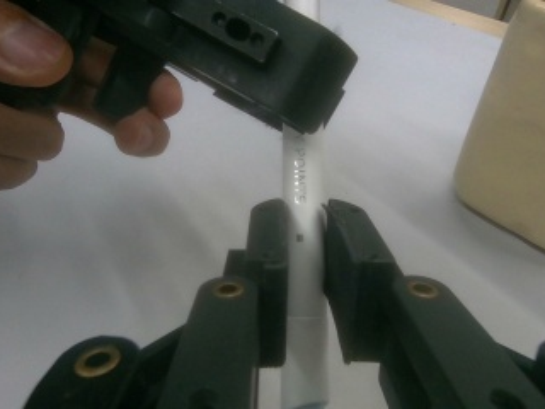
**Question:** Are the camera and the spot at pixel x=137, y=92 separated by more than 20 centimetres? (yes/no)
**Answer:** no

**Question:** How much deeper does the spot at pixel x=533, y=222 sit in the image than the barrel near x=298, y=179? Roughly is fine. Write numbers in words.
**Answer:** ten centimetres

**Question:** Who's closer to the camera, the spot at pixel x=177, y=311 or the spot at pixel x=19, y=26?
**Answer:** the spot at pixel x=19, y=26

